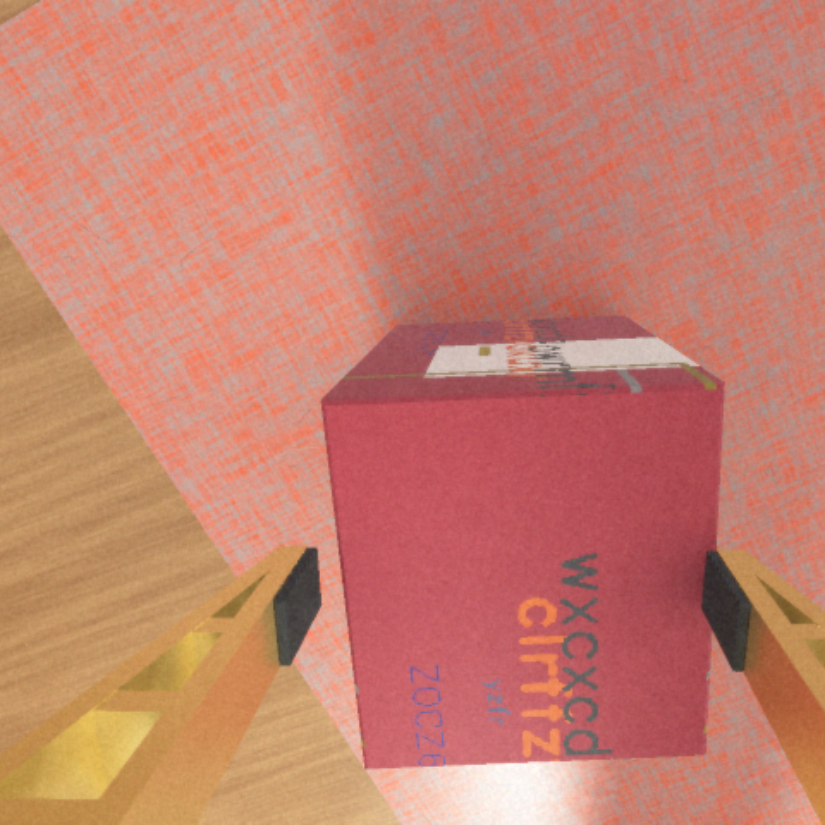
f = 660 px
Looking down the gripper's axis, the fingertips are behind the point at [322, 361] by 8.3 cm.
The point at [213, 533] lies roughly 12.6 cm from the fingertips.
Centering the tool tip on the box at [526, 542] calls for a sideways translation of 0.3 cm to the right.
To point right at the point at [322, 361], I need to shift 5.4 cm to the left and 2.1 cm up.
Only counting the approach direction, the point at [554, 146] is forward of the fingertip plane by 8.4 cm.
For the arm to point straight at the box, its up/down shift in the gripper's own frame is 0.7 cm up.
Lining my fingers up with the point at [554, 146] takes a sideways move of 1.1 cm to the right.
